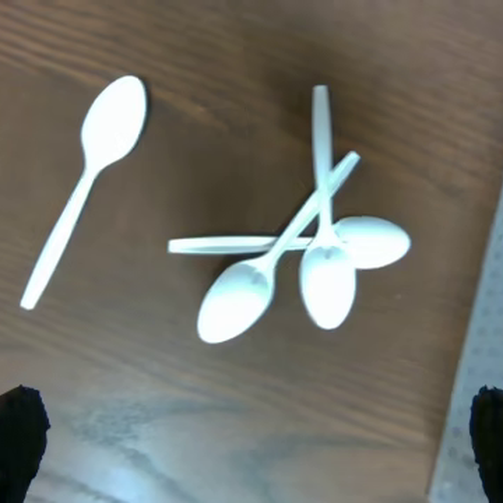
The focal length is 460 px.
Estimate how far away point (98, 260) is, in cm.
30.5
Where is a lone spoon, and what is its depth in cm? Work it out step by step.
Location: (83, 182)
Edges: (28, 280), (138, 78)
Size in the image = sqrt((138 - 28)**2 + (280 - 78)**2) = 230 px
Physical size ~ 15.5 cm
Distance from the camera = focal length * physical size / size in the image = 460 * 15.5 / 230 = 31.0 cm
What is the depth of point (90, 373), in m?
0.294
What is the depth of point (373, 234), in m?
0.316
